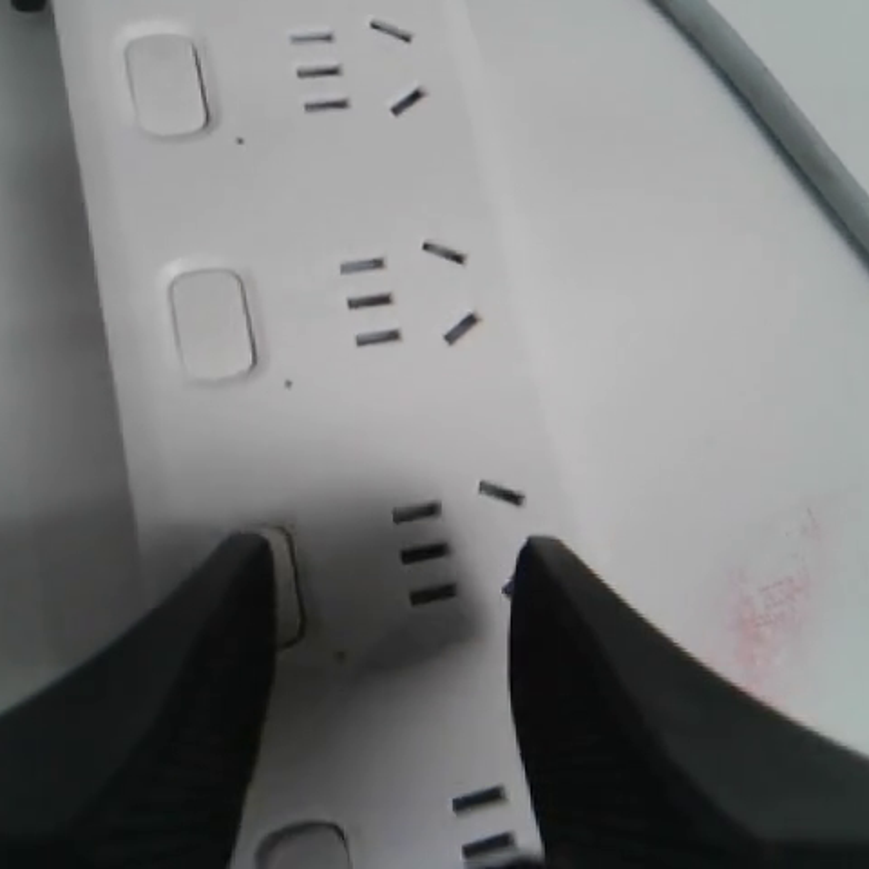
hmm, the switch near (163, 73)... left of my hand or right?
Left.
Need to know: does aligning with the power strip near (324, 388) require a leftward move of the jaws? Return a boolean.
True
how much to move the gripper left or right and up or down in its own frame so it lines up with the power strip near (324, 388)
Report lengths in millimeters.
Left: 10 millimeters, up: 27 millimeters.
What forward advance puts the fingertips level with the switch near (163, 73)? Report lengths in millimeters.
53 millimeters.
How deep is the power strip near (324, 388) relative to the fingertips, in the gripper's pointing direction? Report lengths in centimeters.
2.9 centimeters.
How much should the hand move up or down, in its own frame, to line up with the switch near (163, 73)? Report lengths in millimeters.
Up: 72 millimeters.
